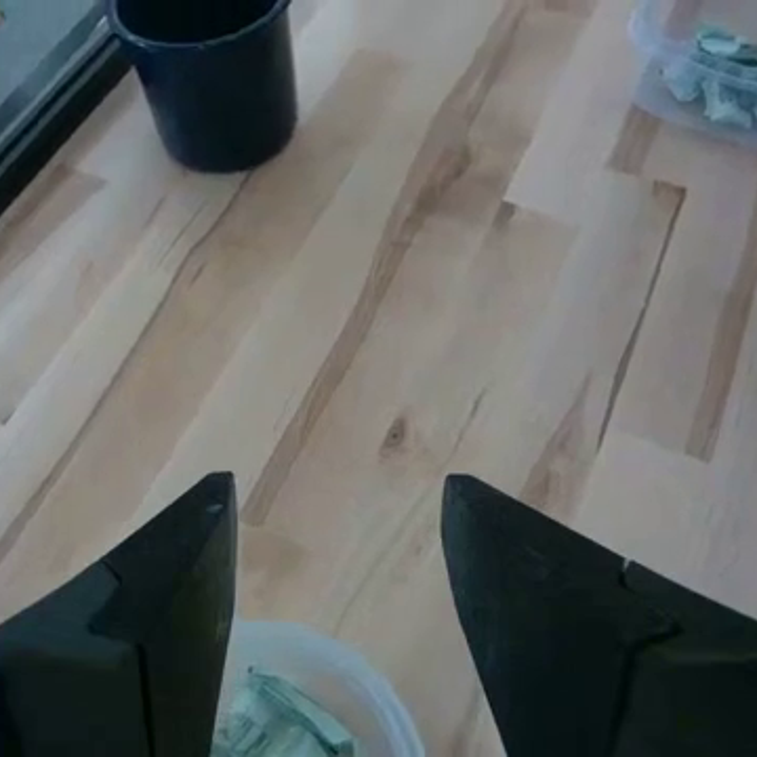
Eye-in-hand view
How far forward, along the gripper's axis, is the round black cup @ 205,45 from the tips of the jaws? I need it in meters. Digits only. 0.278
Align with the round black cup @ 205,45: left or right? left
Give the up/down error between the gripper's forward axis and the round black cup @ 205,45, measured in the wrist camera view. I need it in meters. Digits only. Count down as positive. -0.099
